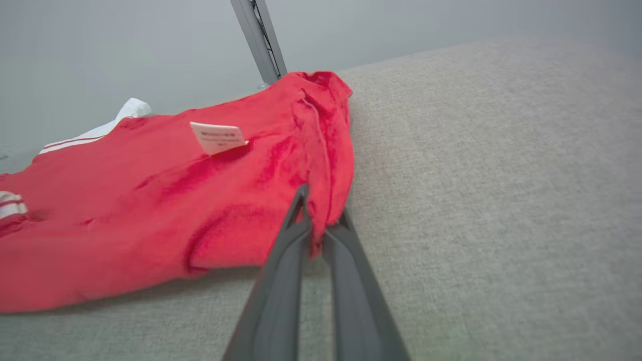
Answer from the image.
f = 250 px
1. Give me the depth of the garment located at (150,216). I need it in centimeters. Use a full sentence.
The garment located at (150,216) sits 15.6 centimeters from the camera.
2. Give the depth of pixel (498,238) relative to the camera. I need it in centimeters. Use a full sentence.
The z-distance from the camera to pixel (498,238) is 11.9 centimeters.
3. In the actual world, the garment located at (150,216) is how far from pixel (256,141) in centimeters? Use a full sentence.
Between the garment located at (150,216) and pixel (256,141), the distance is 8.6 centimeters.
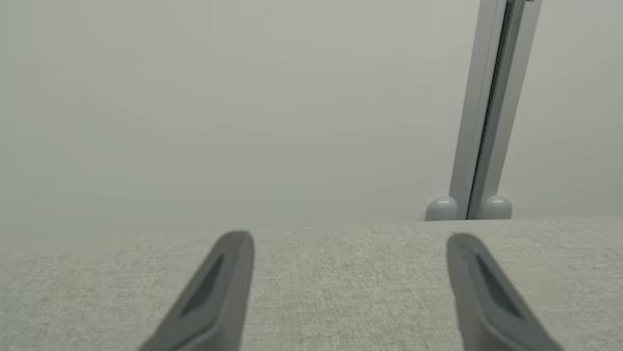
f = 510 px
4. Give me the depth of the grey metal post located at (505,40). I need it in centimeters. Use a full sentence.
The grey metal post located at (505,40) sits 55.7 centimeters from the camera.
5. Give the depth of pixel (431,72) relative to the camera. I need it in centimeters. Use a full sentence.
The z-distance from the camera to pixel (431,72) is 54.7 centimeters.
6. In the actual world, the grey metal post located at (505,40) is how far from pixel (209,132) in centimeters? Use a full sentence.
Between the grey metal post located at (505,40) and pixel (209,132), the distance is 33.6 centimeters.
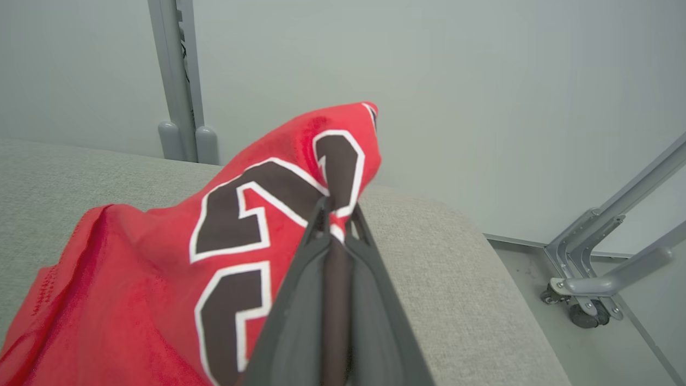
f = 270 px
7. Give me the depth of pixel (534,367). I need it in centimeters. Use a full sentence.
Pixel (534,367) sits 20.5 centimeters from the camera.
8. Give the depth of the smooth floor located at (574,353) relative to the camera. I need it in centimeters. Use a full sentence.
The z-distance from the camera to the smooth floor located at (574,353) is 56.4 centimeters.
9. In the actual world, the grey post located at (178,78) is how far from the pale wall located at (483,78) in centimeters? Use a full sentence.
Between the grey post located at (178,78) and the pale wall located at (483,78), the distance is 54.7 centimeters.
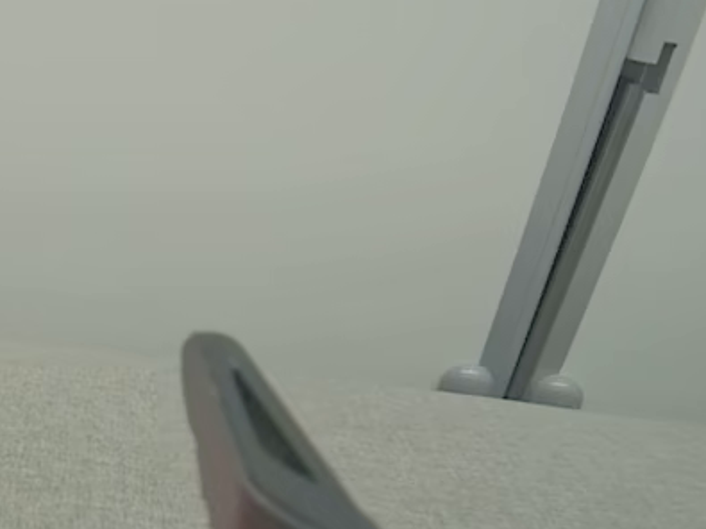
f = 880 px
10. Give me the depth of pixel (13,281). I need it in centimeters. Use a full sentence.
Pixel (13,281) sits 68.3 centimeters from the camera.
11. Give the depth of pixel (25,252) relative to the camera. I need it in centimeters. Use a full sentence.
The z-distance from the camera to pixel (25,252) is 67.6 centimeters.
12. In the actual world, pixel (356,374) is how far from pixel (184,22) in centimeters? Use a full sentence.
Between pixel (356,374) and pixel (184,22), the distance is 31.7 centimeters.
